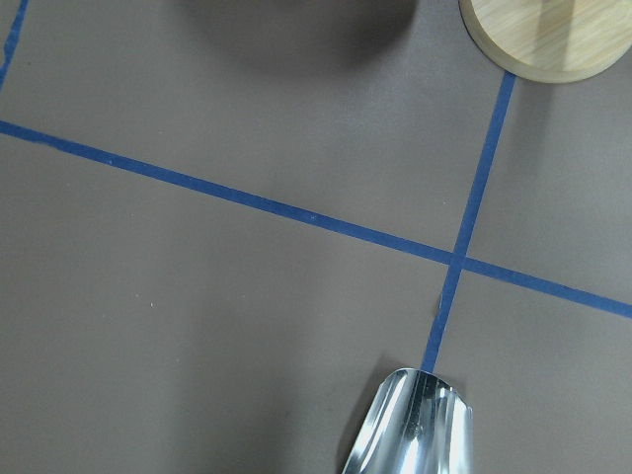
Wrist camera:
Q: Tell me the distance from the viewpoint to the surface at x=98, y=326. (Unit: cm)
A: About 35.6 centimetres
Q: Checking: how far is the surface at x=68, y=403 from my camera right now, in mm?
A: About 352 millimetres
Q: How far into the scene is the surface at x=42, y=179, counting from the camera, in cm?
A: About 36.5 centimetres
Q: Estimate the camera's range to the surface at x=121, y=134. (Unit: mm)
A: About 367 millimetres
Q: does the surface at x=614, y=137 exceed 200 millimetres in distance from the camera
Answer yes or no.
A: Yes
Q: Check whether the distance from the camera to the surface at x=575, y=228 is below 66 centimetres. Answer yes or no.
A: Yes
